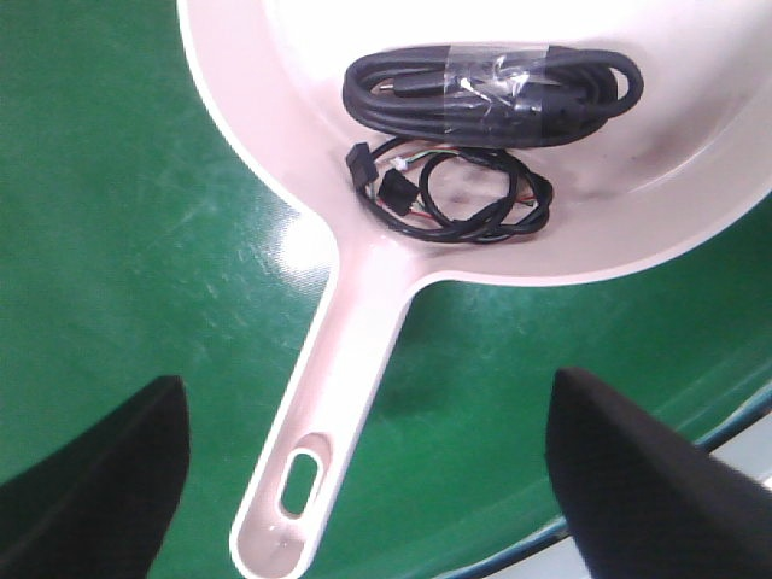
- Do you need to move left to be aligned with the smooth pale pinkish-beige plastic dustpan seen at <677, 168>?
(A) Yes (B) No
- (B) No
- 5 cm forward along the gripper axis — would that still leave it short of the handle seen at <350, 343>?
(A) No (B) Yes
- (B) Yes
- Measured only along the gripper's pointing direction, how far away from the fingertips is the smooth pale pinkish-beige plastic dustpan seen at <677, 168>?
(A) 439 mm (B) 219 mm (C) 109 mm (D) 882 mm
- (C) 109 mm
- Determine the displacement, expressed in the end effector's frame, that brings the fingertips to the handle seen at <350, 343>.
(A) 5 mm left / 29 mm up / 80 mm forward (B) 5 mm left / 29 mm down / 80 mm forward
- (B) 5 mm left / 29 mm down / 80 mm forward
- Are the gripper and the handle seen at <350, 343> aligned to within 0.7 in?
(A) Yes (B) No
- (B) No
